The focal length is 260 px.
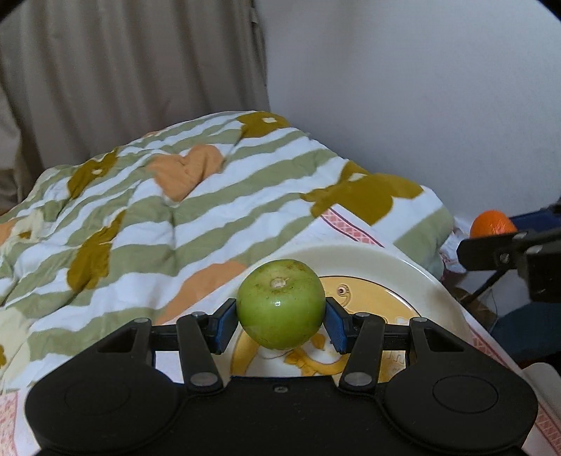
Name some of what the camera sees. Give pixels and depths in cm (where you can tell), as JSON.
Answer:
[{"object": "pale stem scar", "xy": [278, 283]}, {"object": "green-and-white striped quilt", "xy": [196, 218], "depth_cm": 58.7}]

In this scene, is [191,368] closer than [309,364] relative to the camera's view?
Yes

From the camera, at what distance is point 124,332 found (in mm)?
84

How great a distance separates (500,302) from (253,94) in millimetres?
1301

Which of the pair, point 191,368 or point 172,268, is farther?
point 172,268

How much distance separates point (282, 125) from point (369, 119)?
30.8 cm

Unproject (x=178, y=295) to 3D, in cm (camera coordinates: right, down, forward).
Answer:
(-18.0, 8.8, 42.6)

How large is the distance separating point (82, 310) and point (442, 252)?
871mm

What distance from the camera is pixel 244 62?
3.264 feet

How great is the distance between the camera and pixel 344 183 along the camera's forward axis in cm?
50.4

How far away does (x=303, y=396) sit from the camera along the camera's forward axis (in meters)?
0.057

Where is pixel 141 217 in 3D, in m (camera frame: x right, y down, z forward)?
(-0.309, -0.061, 0.518)

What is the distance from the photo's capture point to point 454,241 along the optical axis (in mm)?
602

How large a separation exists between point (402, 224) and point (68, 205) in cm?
93.4

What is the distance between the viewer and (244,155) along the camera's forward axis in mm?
717

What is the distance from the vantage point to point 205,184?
2.151 feet

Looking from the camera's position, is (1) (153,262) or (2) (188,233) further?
(2) (188,233)

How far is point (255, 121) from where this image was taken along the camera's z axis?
871mm
